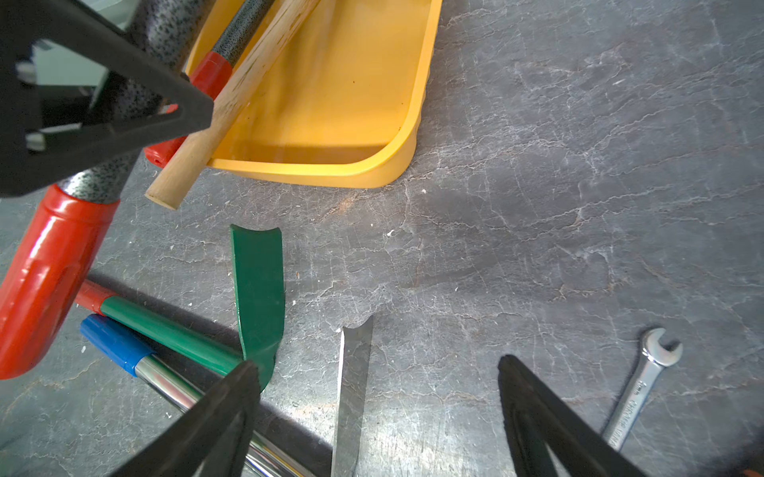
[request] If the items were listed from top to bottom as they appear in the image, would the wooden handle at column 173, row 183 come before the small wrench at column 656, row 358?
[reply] yes
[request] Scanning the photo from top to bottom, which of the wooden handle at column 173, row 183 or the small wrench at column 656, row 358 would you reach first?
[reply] the wooden handle
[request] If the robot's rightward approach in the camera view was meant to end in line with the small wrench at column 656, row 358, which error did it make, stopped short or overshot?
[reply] stopped short
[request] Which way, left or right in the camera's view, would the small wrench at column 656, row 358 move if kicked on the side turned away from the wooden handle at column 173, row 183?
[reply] left
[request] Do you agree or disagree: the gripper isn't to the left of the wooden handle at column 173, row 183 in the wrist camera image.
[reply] agree
